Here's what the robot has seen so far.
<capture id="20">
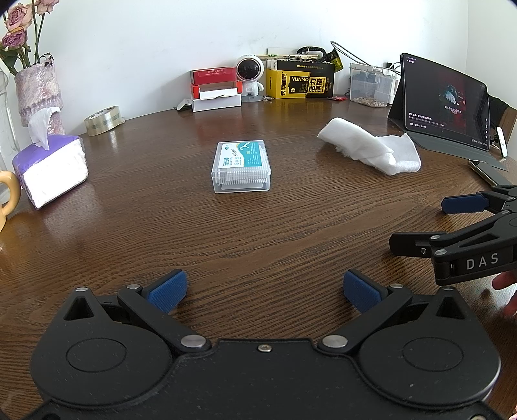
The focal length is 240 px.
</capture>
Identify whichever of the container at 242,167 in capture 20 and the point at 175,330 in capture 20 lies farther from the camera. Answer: the container at 242,167 in capture 20
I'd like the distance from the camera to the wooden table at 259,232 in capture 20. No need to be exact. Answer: 18 centimetres
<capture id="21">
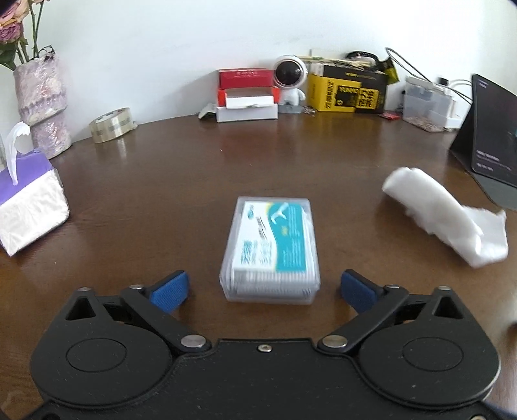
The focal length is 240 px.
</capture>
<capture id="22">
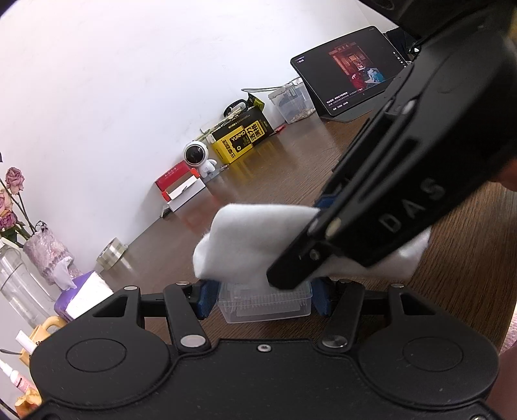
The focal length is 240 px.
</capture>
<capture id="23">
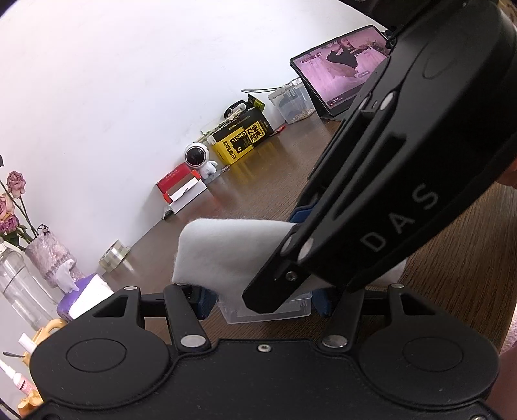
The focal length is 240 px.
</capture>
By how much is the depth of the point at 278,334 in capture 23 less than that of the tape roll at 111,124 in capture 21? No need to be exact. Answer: 24 centimetres
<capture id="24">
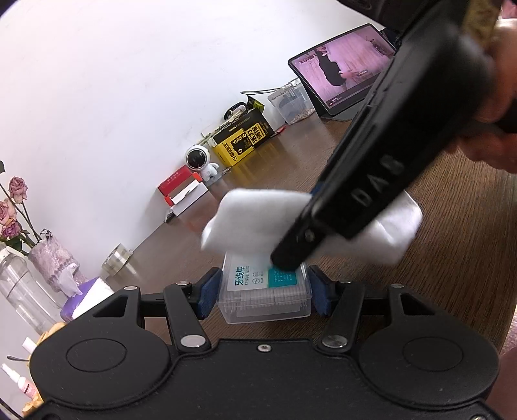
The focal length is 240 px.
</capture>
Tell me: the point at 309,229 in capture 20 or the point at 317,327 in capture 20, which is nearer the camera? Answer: the point at 317,327 in capture 20
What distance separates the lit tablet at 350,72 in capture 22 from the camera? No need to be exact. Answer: 46 centimetres
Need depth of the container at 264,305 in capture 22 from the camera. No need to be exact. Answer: 12 centimetres
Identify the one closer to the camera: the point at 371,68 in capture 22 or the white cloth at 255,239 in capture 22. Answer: the white cloth at 255,239 in capture 22
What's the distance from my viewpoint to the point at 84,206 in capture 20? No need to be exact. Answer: 21 centimetres
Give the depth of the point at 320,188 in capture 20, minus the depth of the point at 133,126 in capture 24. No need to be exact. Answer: -38 centimetres
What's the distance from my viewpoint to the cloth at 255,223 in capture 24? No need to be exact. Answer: 11 centimetres
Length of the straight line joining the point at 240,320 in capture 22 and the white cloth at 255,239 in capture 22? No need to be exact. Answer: 6 centimetres
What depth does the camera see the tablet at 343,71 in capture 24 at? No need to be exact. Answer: 46 centimetres
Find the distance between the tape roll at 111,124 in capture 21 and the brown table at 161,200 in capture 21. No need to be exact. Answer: 29 centimetres
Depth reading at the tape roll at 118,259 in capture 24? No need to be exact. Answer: 56 centimetres
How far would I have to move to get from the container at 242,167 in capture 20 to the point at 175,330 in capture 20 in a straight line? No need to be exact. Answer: 17 centimetres
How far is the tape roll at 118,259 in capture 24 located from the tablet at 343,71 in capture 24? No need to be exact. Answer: 74 centimetres
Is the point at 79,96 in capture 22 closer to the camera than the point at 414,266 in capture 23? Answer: no
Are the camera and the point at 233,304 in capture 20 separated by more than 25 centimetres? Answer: no
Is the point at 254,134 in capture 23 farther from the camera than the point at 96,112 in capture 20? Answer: yes
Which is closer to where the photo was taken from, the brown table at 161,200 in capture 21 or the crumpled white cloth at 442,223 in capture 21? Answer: the crumpled white cloth
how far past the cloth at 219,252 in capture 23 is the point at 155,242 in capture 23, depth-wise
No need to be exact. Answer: 39 centimetres
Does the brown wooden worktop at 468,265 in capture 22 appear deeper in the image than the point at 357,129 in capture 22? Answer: no
